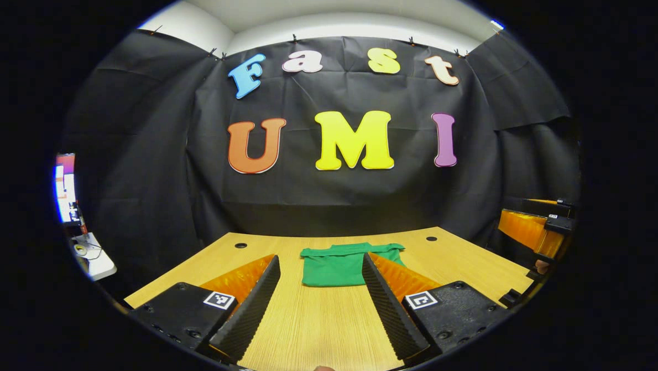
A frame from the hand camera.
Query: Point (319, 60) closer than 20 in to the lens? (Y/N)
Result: N
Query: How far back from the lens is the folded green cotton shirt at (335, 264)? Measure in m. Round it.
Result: It's 0.51 m away.
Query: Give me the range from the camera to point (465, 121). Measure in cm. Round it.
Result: Close to 68 cm.
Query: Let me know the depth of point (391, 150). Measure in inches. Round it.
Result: 28 in, roughly.
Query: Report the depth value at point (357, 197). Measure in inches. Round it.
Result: About 28 in from the camera.
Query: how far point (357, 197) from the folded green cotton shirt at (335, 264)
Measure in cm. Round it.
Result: Best guess: 32 cm.
